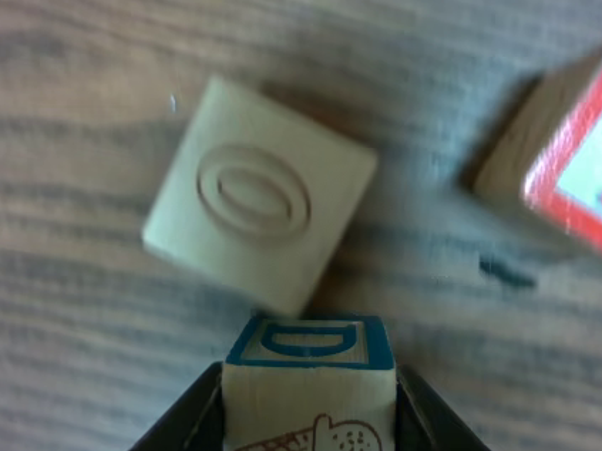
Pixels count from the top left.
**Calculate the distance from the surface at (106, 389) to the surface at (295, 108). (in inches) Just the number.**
3.3

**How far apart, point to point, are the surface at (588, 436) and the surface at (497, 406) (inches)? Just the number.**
0.8

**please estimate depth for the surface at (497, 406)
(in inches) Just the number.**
4.1

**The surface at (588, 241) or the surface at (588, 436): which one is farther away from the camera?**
surface at (588, 436)

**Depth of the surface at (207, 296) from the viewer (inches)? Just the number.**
4.3

